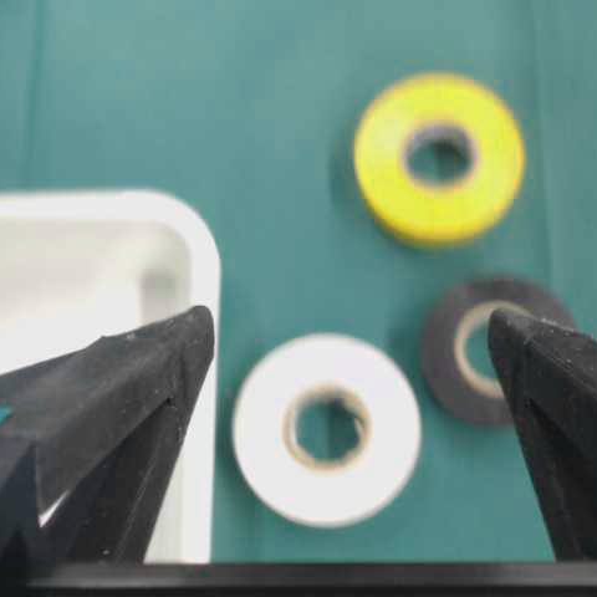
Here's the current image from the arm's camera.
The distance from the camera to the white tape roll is 327mm.
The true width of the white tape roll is 78mm.
